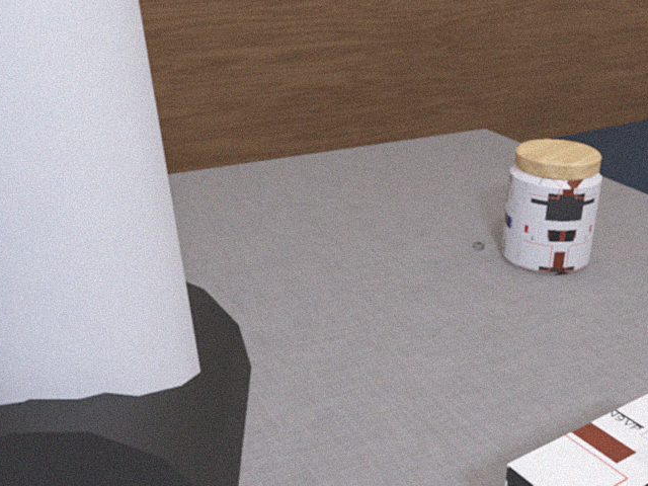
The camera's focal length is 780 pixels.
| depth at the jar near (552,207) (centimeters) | 63 |
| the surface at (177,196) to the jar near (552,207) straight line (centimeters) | 40 |
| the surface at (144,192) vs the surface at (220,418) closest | surface at (144,192) |
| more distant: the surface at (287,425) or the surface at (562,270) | surface at (562,270) |
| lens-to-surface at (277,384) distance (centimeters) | 51 |
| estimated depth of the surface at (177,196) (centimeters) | 83 |
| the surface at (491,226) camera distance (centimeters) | 76 |
